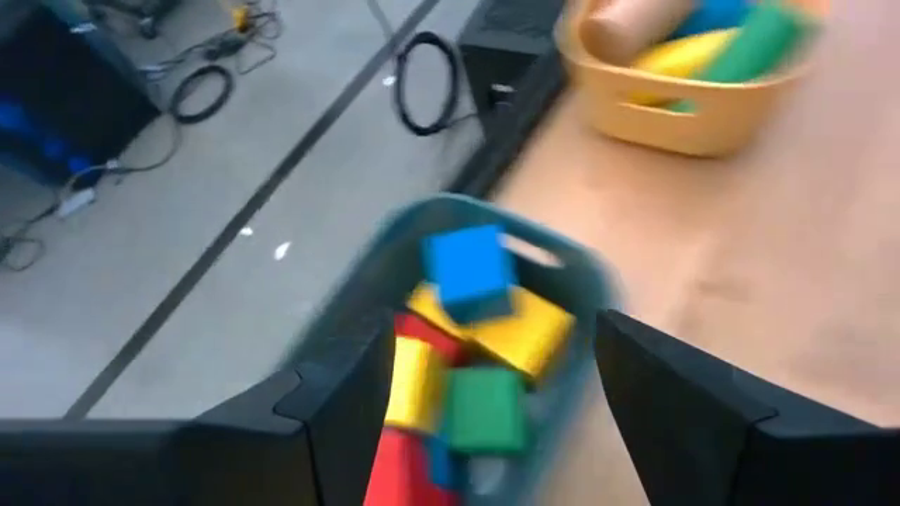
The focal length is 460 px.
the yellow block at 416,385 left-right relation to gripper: left
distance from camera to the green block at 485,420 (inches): 7
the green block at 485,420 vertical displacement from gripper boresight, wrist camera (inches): down by 2
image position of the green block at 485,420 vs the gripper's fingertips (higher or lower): lower
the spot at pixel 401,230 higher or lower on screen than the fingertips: higher
